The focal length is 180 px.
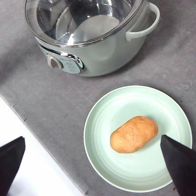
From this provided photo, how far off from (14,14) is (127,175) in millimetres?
575

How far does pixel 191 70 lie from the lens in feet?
1.306

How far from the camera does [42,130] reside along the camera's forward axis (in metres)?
0.428

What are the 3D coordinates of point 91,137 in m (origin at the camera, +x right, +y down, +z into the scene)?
(-0.012, 0.081, 0.380)

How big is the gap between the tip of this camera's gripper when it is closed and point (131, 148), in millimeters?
221

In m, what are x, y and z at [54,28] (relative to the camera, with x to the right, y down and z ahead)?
(-0.107, -0.170, 0.449)

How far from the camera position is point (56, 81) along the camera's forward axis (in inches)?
18.30

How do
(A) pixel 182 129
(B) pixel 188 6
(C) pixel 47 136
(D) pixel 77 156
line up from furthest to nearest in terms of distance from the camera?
1. (B) pixel 188 6
2. (C) pixel 47 136
3. (D) pixel 77 156
4. (A) pixel 182 129

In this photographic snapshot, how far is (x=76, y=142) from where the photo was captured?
1.319ft

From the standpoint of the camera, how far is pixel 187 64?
0.404m

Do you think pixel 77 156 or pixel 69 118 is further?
pixel 69 118

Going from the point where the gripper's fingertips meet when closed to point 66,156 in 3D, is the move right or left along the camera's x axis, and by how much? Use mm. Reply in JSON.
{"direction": "left", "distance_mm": 66}

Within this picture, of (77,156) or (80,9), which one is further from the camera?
(80,9)

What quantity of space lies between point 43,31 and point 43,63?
0.423ft

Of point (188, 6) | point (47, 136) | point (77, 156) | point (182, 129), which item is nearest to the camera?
point (182, 129)

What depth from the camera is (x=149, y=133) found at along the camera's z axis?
0.327 meters

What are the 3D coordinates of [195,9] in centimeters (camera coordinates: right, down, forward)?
(23.2, -21.0, 44.4)

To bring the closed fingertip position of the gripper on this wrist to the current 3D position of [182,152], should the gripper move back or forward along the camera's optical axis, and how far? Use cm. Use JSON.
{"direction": "back", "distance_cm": 2.6}

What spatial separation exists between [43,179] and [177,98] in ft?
1.073

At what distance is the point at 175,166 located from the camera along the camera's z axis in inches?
4.11

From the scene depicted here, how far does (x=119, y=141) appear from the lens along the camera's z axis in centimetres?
33.2

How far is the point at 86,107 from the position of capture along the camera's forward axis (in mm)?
424

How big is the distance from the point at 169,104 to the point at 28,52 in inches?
15.59

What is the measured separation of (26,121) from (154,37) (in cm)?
36.9

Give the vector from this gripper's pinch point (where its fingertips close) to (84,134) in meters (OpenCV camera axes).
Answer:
(-0.024, 0.044, 0.250)

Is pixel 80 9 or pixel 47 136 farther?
pixel 80 9
